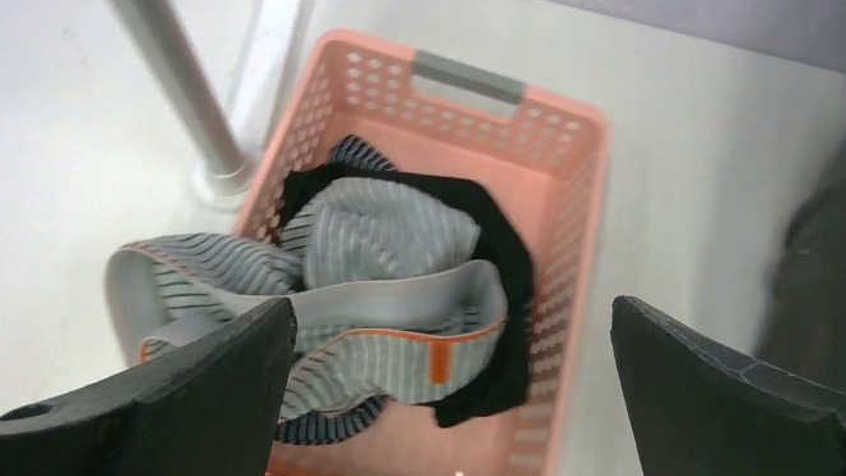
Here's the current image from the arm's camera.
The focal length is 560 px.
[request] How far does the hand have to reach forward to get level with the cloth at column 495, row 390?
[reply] 1.5 inches.
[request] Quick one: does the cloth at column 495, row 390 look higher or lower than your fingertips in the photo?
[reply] Lower.
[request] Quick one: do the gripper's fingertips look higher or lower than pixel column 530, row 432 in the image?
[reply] Higher.
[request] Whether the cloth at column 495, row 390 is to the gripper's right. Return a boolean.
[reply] True
